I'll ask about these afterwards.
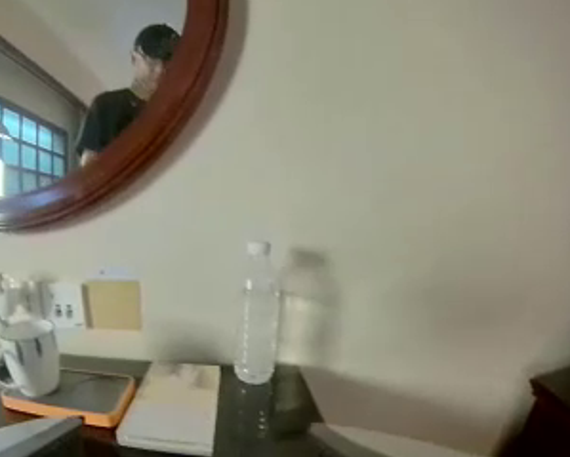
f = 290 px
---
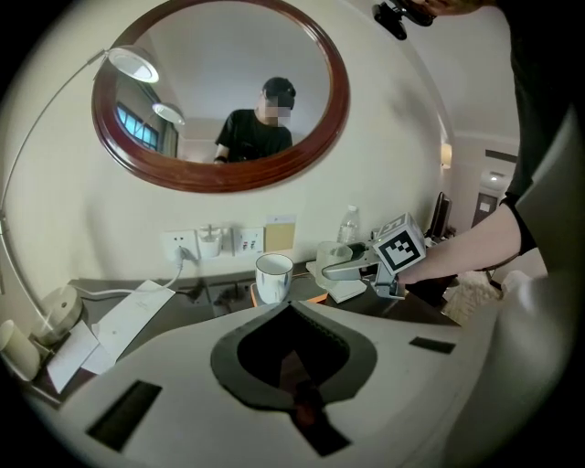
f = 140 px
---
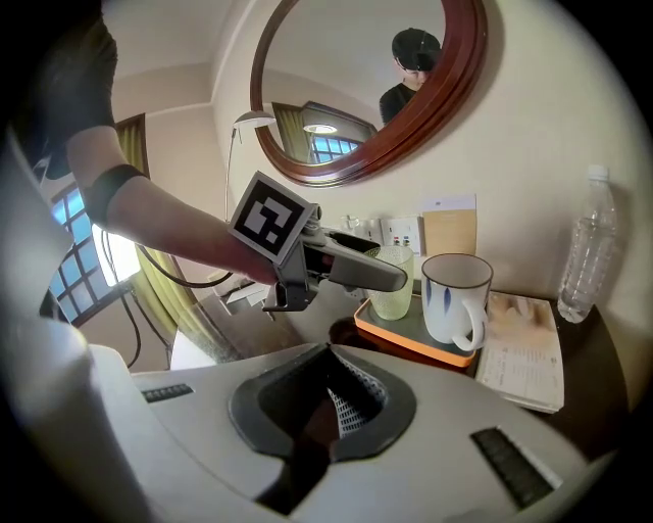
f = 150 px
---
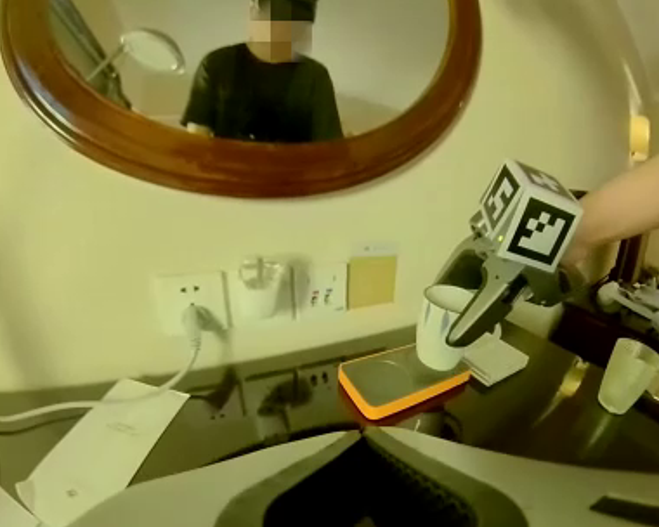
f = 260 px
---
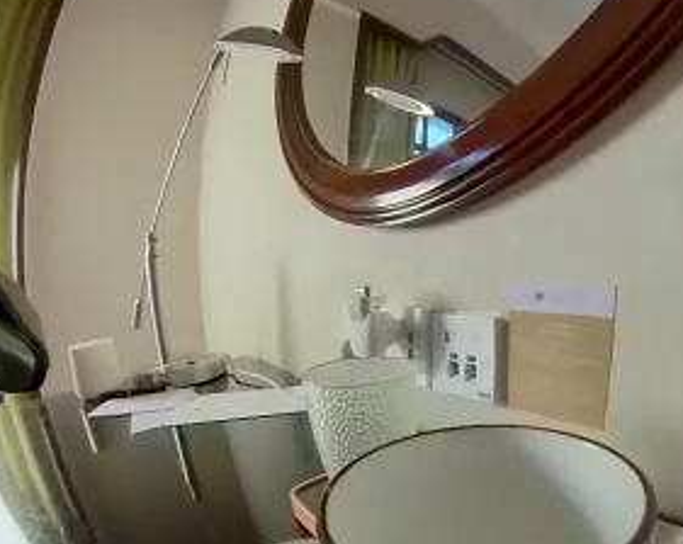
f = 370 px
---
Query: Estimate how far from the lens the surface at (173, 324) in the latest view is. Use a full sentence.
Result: From the lens, the surface at (173, 324) in the latest view is about 135.7 centimetres away.
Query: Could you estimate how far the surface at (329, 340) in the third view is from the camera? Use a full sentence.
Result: Seen from the camera, the surface at (329, 340) in the third view lies at a depth of 24.3 centimetres.
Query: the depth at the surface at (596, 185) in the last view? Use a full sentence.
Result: Relative to the camera, the surface at (596, 185) in the last view sits at a depth of 23.8 centimetres.
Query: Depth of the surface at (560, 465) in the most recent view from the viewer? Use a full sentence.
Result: The distance between the lens and the surface at (560, 465) in the most recent view is 8.8 centimetres.
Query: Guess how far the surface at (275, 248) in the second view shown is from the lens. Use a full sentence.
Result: The distance from the camera to the surface at (275, 248) in the second view shown comes out to 45.0 centimetres.
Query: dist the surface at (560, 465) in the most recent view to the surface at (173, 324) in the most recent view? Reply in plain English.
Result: Straight-line distance, the surface at (560, 465) in the most recent view to the surface at (173, 324) in the most recent view: 143.4 centimetres.
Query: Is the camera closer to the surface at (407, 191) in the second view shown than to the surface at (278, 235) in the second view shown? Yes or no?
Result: No.
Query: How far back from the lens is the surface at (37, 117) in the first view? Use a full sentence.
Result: Along the camera's viewing axis, the surface at (37, 117) in the first view is 37.9 centimetres out.
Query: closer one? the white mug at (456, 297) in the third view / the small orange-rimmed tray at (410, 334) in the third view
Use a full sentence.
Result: Of the small orange-rimmed tray at (410, 334) in the third view and the white mug at (456, 297) in the third view, the one nearer the lens is the white mug.
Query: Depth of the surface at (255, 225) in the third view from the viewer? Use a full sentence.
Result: The surface at (255, 225) in the third view is at a depth of 12.9 centimetres.
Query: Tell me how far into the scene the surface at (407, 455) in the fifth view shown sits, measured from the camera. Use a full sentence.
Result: Along the camera's viewing axis, the surface at (407, 455) in the fifth view shown is 11.4 centimetres out.
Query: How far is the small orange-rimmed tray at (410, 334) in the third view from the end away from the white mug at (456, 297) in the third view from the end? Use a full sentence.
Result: Measured point to point, the small orange-rimmed tray at (410, 334) in the third view from the end and the white mug at (456, 297) in the third view from the end are 9.6 centimetres apart.
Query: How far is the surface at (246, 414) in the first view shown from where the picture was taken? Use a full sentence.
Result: The surface at (246, 414) in the first view shown has a depth from the camera of 33.5 centimetres.
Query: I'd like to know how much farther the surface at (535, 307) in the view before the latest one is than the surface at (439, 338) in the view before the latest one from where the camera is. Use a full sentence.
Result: Compared with the surface at (439, 338) in the view before the latest one, the surface at (535, 307) in the view before the latest one is farther from the lens by 48.4 centimetres.
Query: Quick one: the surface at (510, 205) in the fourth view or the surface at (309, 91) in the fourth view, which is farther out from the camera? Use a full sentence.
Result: Of the surface at (309, 91) in the fourth view and the surface at (510, 205) in the fourth view, the more remote from the camera is the surface at (309, 91) in the fourth view.
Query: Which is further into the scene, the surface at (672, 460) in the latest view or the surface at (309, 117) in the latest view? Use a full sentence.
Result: Between the surface at (309, 117) in the latest view and the surface at (672, 460) in the latest view, the one that lies farther from the camera is the surface at (309, 117) in the latest view.
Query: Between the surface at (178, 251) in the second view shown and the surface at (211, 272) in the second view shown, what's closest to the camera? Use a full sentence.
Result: Depth-wise, of the surface at (178, 251) in the second view shown and the surface at (211, 272) in the second view shown, the nearer is the surface at (178, 251) in the second view shown.
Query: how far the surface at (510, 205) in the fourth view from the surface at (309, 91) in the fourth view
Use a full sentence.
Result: Measured in 3D, the distance from the surface at (510, 205) in the fourth view to the surface at (309, 91) in the fourth view is 29.7 centimetres.
